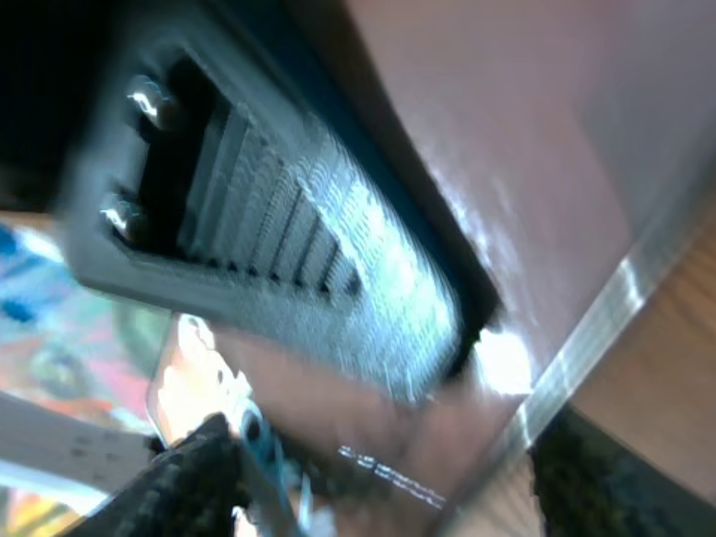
Input: Guess how far the spot at pixel [82, 466] is from the lens.
Options: 240 millimeters | 1035 millimeters | 636 millimeters | 391 millimeters
Output: 391 millimeters
Input: how far away is the spot at pixel [563, 492] from the spot at pixel [82, 466]
Options: 422 millimeters | 622 millimeters
Output: 422 millimeters
Input: What's the z-distance of the spot at pixel [60, 155] from the camera?
Options: 14 millimeters | 52 millimeters | 98 millimeters | 27 millimeters
Output: 98 millimeters
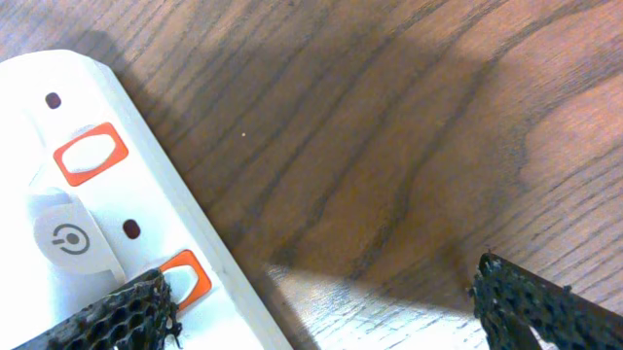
Input: Guess how far the spot at pixel [525, 167] is from the lens.
Options: 102 millimeters | 161 millimeters
Output: 102 millimeters
Input: how far away is the spot at pixel [232, 127] from the spot at pixel [603, 285]
Options: 219 millimeters | 134 millimeters
Output: 134 millimeters
Input: What's the z-distance of the spot at pixel [232, 127] from the camera?
Options: 122 millimeters | 579 millimeters | 266 millimeters | 1259 millimeters
Output: 122 millimeters
